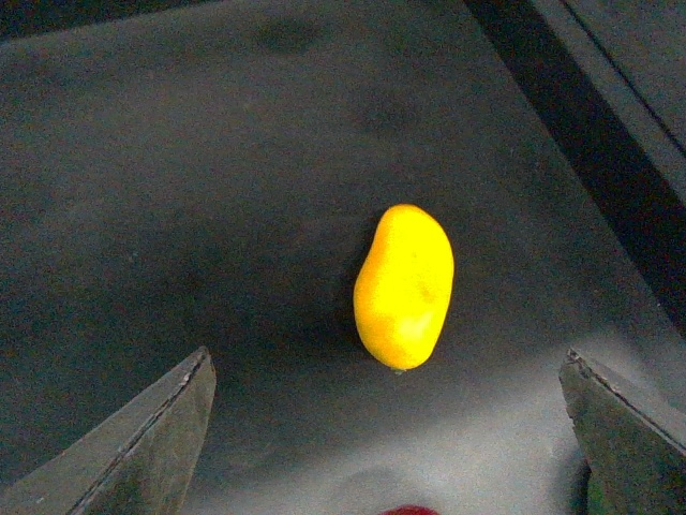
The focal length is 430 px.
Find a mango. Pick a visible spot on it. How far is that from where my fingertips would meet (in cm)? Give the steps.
Where the fingertips would meet: pixel (376, 358), depth ≈ 10.0 cm
Mango: pixel (403, 284), depth ≈ 26.8 cm
Ahead = object depth − fingertip depth = 26.8 − 10.0 = 16.8 cm
Right of the fingertips ≈ 3.0 cm
Down from the fingertips ≈ -0.9 cm
Total distance = √(ahead² + right² + down²) = √(16.8² + 3.0² + (-0.9)²) = 17.1 cm
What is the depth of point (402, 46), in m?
0.42
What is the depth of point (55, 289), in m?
0.32
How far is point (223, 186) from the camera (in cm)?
35.4
